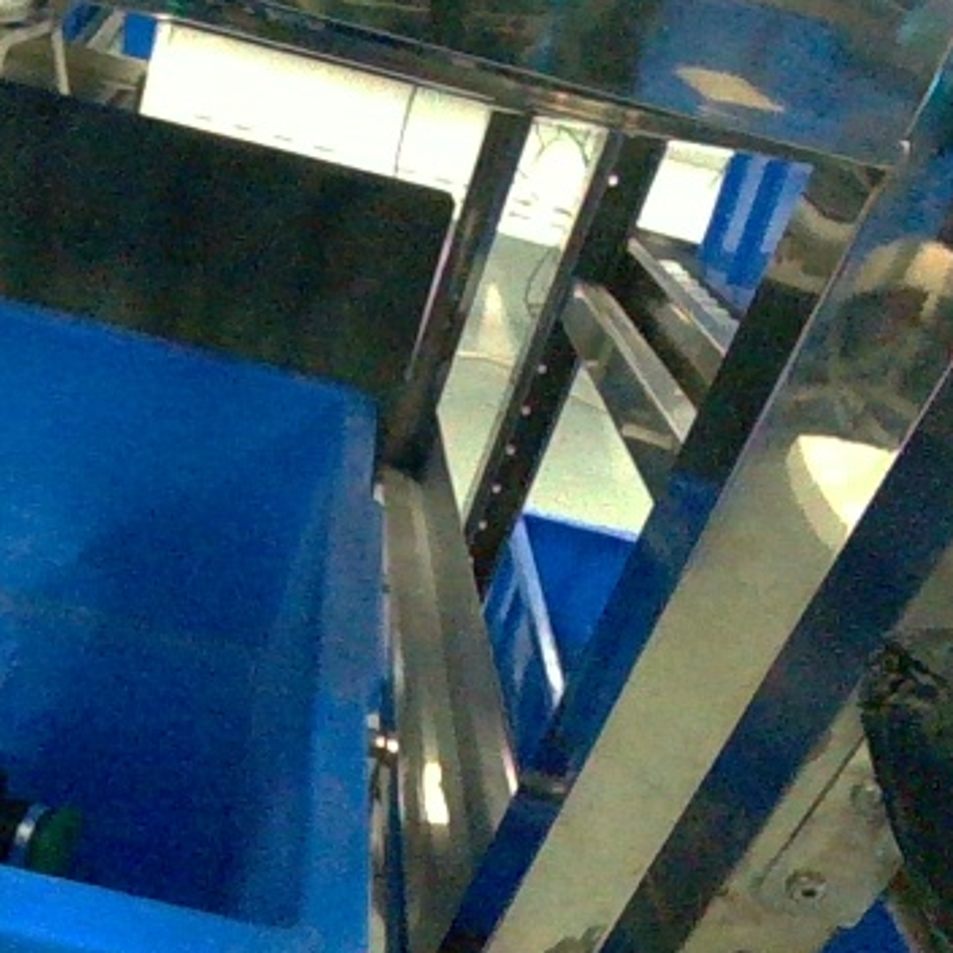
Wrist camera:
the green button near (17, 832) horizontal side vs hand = left
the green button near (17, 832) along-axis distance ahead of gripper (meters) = 0.21
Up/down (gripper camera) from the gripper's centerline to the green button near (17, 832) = down
